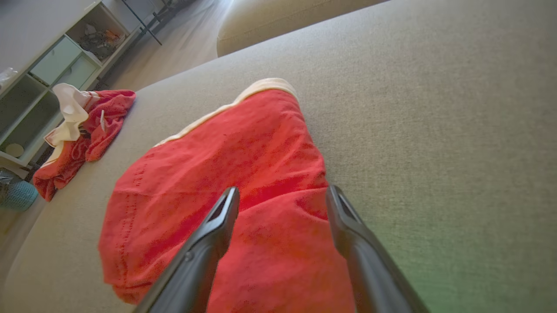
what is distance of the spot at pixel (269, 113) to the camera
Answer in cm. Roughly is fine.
approx. 15 cm
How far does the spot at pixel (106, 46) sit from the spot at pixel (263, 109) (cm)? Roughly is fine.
approx. 275 cm
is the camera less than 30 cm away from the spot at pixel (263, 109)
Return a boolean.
true
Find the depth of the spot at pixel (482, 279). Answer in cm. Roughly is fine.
approx. 10 cm
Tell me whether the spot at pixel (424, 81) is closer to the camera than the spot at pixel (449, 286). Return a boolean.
false
